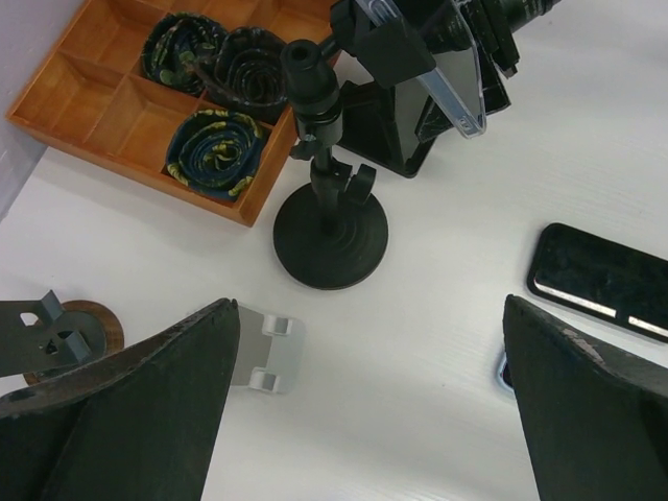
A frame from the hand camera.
**Question:** How far does the hand have to reach forward to get level with the black stand at (330, 229)?
A. 15.2 inches
B. 28.8 inches
C. 8.0 inches
**Answer:** C.

**Question:** What forward advance puts the fingertips level with the phone at (594, 276)?
A. 6.7 inches
B. 3.2 inches
**Answer:** A.

**Question:** Does the end effector have to travel left to line up with the phone at (594, 276)?
A. Yes
B. No
**Answer:** B.

**Question:** Left or right: which way must the jaws travel to line up with the black stand at (330, 229)?
A. right
B. left
**Answer:** B.

